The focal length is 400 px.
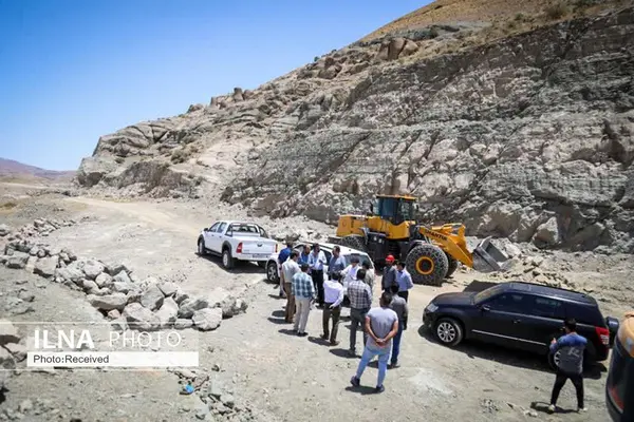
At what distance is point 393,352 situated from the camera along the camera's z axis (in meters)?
7.52

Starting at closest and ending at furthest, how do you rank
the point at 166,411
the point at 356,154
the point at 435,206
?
the point at 166,411, the point at 435,206, the point at 356,154

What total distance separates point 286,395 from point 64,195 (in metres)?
41.5

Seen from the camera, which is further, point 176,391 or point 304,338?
point 304,338

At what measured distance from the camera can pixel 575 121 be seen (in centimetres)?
1797

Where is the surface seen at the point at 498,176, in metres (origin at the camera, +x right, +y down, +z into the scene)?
(8.35, -1.58, 18.66)

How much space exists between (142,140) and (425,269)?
54.1 m

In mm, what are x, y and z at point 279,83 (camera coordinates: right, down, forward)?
(-4983, -16915, 53781)

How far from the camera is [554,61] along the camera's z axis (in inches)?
830

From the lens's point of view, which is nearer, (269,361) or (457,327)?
(269,361)

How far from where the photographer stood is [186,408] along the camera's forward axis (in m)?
5.13

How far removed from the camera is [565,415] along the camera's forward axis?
633 cm

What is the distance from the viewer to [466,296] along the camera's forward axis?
30.2ft

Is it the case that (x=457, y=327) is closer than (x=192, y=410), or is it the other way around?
(x=192, y=410)

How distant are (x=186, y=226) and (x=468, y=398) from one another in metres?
21.4

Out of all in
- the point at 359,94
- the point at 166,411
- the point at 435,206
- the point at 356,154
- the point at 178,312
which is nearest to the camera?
the point at 166,411

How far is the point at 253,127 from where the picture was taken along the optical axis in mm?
45000

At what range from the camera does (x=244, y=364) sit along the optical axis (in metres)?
7.05

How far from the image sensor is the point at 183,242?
1898cm

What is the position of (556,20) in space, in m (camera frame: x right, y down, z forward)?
(13.63, -10.86, 23.05)

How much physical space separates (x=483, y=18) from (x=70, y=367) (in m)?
51.7

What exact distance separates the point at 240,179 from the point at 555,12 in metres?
24.5

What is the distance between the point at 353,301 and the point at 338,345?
4.49 ft
